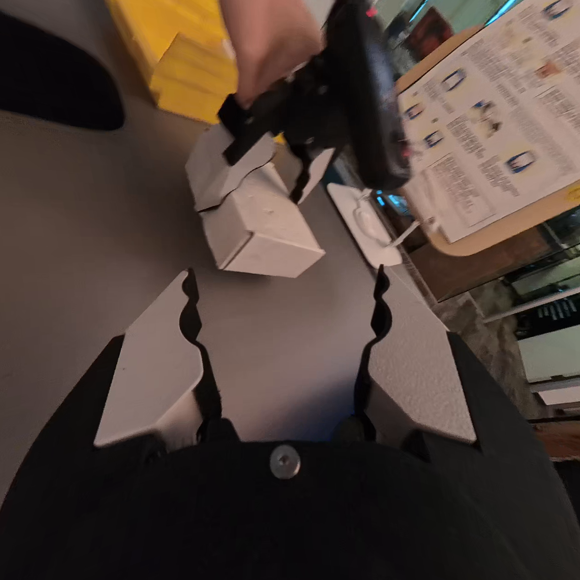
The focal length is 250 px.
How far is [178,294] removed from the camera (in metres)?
0.106

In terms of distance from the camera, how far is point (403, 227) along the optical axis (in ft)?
9.195

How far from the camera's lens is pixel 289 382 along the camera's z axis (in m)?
0.279

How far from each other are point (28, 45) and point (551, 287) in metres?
7.031

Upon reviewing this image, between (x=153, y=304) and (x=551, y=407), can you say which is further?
(x=551, y=407)

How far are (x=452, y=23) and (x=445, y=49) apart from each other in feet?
16.151

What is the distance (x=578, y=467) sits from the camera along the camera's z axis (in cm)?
58.5

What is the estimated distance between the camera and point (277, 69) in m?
0.191

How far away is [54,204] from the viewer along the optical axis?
215 mm

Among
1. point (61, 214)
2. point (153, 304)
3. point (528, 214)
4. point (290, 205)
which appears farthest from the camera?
point (528, 214)

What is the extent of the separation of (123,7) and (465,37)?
0.515 m

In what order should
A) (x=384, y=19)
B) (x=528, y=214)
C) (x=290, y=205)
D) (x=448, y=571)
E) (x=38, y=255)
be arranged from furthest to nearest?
1. (x=384, y=19)
2. (x=528, y=214)
3. (x=290, y=205)
4. (x=38, y=255)
5. (x=448, y=571)

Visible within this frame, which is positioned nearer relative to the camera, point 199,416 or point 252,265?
point 199,416

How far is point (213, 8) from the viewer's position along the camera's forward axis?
0.424 metres

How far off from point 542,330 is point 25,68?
553.3 cm

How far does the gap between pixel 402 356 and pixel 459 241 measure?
1.400 feet

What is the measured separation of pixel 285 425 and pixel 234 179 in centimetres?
23.7

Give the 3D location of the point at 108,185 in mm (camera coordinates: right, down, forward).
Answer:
(-184, -106, 253)

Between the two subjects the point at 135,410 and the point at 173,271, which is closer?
the point at 135,410

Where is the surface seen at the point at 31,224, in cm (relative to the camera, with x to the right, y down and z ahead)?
(-20.5, -5.2, 19.9)

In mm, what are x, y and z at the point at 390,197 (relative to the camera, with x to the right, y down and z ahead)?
(1202, -1117, 3029)

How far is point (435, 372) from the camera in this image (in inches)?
2.89

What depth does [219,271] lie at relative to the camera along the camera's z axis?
28.8cm
